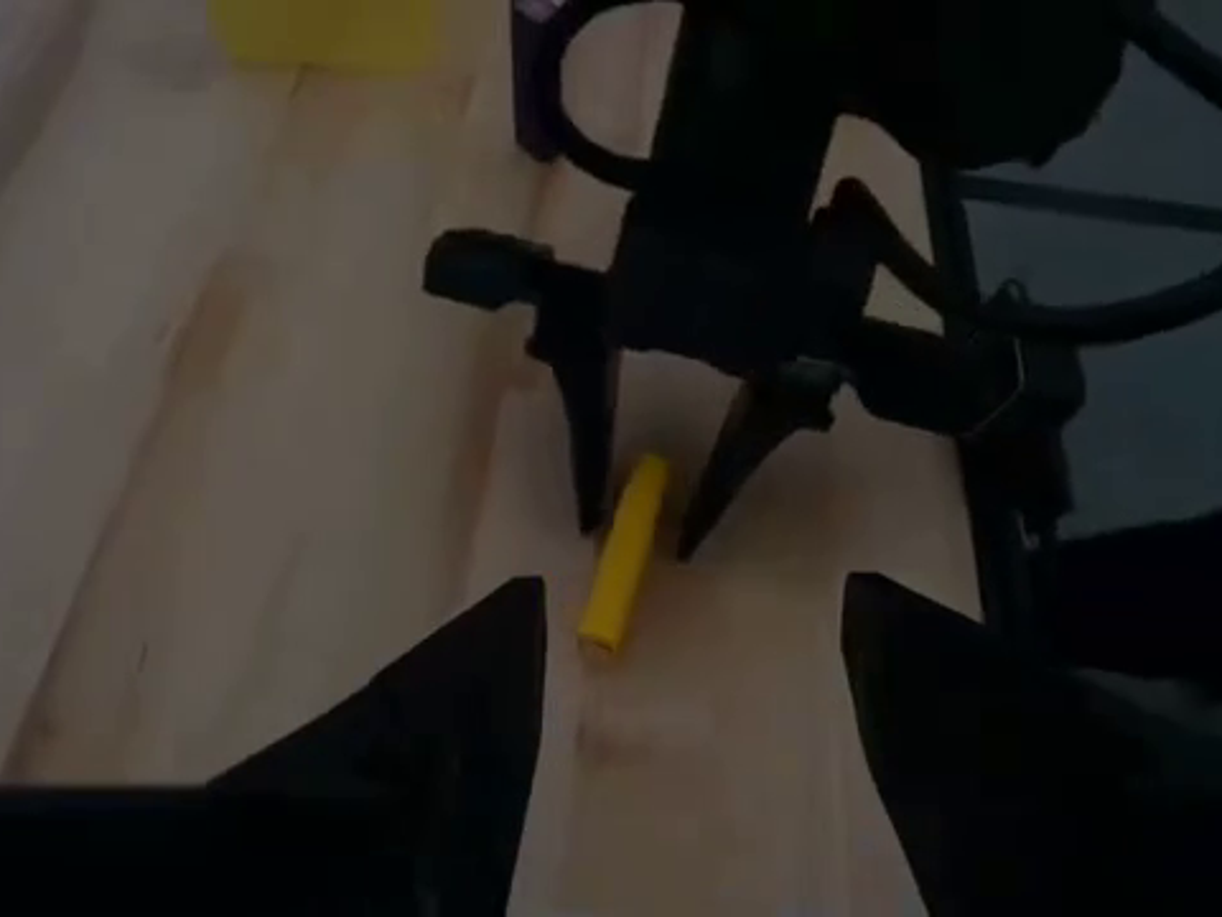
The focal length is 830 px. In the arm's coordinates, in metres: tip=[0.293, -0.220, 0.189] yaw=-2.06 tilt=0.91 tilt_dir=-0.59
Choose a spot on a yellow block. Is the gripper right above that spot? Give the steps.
Yellow block: at (627, 548)
Where the gripper would land: (578, 827)
Error right in the picture ~ 0.013 m
Error up in the picture ~ 0.090 m
Picture right, in the arm's axes = (cos(yaw), sin(yaw)) = (cos(-2.06), sin(-2.06)) = (-0.470, -0.883)
Picture up, in the arm's axes = (-sin(yaw), cos(yaw)) = (0.883, -0.470)
Move = error right * picture right + error up * picture up = 0.013 * (-0.470, -0.883) + 0.090 * (0.883, -0.470) = (0.073, -0.054) m
Goal = tip + move = (0.293, -0.220) + (0.073, -0.054) = (0.366, -0.274) m
Length of the move = sqrt(0.073**2 + (-0.054)**2) = 0.091 m
Lined up (within 0.02 m)? 0.091 >= 0.02, so no
